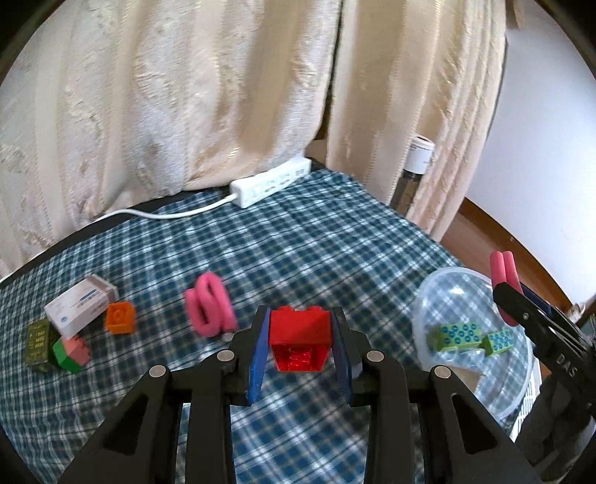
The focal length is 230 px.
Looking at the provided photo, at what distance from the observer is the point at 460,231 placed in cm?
176.1

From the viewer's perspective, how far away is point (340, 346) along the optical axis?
0.091m

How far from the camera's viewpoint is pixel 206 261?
292 mm

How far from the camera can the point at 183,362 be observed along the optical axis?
0.192 m

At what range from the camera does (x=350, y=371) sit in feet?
0.237

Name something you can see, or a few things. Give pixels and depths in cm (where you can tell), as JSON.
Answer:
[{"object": "red brick", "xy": [300, 339], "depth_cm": 11.3}, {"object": "orange brick", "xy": [120, 316], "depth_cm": 19.3}, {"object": "white box", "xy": [80, 306]}, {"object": "white power strip", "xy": [269, 185], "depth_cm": 40.1}, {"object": "clear plastic bowl", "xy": [521, 388]}, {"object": "dark green box", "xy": [37, 342]}]

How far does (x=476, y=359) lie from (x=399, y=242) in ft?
0.737

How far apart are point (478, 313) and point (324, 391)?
0.864 feet

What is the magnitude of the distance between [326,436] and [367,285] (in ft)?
0.625

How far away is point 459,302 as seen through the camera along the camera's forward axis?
27.6cm

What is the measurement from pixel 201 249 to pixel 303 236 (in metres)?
0.151

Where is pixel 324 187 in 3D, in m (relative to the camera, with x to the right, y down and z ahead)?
(0.052, -0.134, 0.458)

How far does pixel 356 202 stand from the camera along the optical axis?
43.0cm

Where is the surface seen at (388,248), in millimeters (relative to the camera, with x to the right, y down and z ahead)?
(140, -6, 339)

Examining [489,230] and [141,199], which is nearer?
[141,199]

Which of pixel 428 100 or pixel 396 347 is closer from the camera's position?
pixel 396 347

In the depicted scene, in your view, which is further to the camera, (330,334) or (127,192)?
(127,192)

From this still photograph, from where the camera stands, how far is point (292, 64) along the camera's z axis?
0.256 meters
